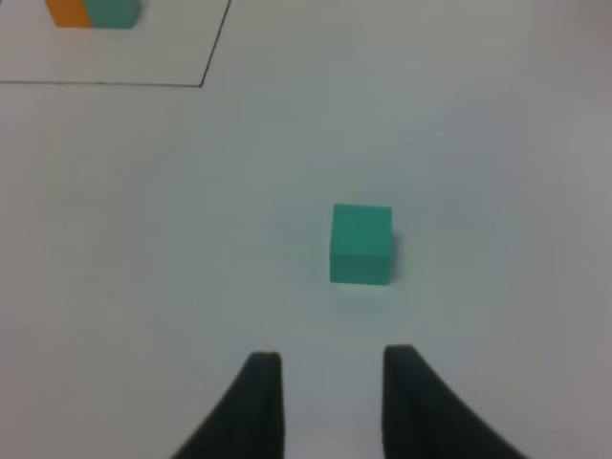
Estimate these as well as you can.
Operator: What is the lateral distance, with direction, from the gripper tips to the teal cube at (362, 245)? Use millimetres. Reply in plain English.
Robot: Centering the tool tip on the teal cube at (362, 245) calls for a sideways translation of 41 mm to the right.
Operator: Looking down the gripper's axis, how far ahead of the tips is the teal cube at (362, 245)? Use millimetres. Reply in plain English.
Robot: The teal cube at (362, 245) lies ahead of the gripper tips, along the gripper axis, by 246 mm.
